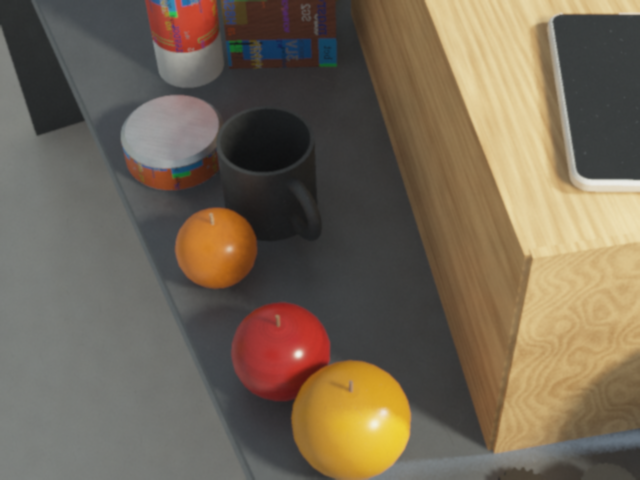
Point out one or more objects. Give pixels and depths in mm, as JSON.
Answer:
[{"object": "can", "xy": [172, 142], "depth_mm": 863}]

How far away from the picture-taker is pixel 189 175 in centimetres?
86.2

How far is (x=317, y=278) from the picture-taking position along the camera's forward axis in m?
0.814

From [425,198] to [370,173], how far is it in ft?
0.320

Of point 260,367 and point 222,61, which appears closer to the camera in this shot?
point 260,367

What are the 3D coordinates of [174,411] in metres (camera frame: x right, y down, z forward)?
(-0.217, 0.256, 1.590)

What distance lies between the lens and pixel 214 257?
0.771 metres

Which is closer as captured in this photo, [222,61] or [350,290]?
[350,290]

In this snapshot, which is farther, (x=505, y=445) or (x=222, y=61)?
(x=222, y=61)

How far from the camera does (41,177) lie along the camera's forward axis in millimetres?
1908

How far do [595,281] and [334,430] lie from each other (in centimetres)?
18.6

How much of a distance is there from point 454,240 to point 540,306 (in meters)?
0.138

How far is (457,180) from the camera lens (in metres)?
0.684

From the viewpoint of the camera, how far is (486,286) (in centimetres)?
65.0

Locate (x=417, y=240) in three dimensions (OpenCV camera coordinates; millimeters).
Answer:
(76, 0, 836)

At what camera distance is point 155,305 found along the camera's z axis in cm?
171.8

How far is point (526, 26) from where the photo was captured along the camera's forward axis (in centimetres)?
67.6

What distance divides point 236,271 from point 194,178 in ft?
0.393
